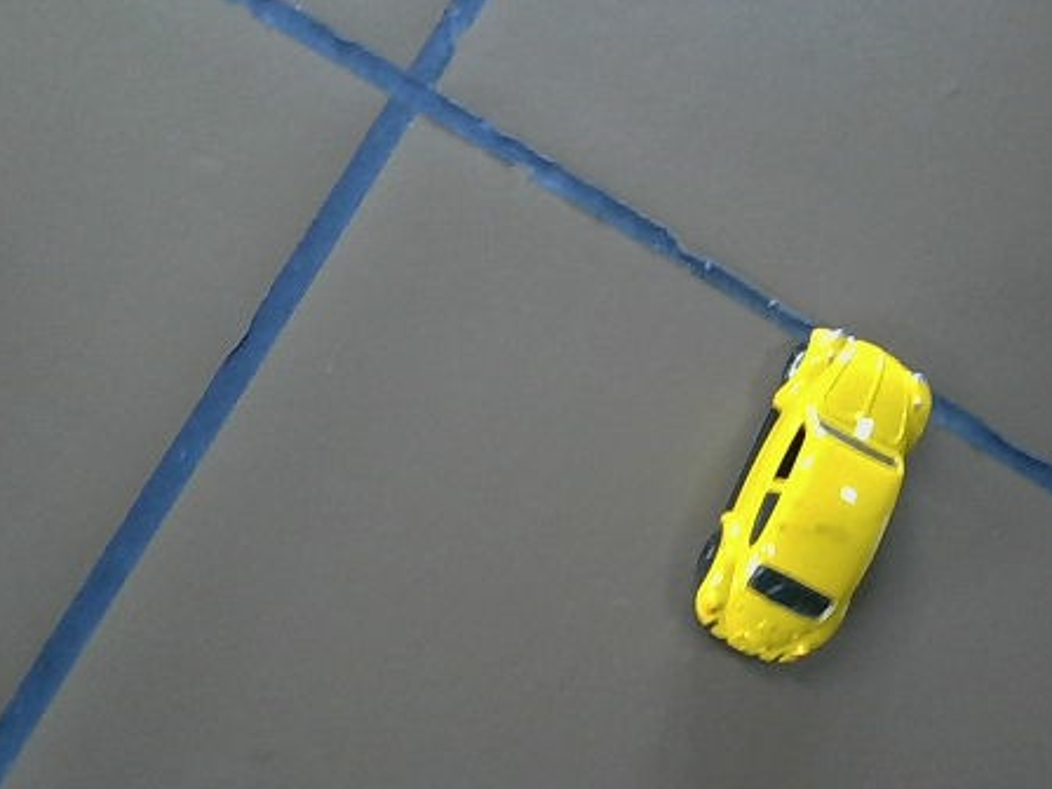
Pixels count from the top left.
The real-world length of the car at <790, 550> comes to approximately 11 cm.
From the image, the width of the car at <790, 550> is estimated at 5 cm.
The car at <790, 550> has a depth from the camera of 33 cm.
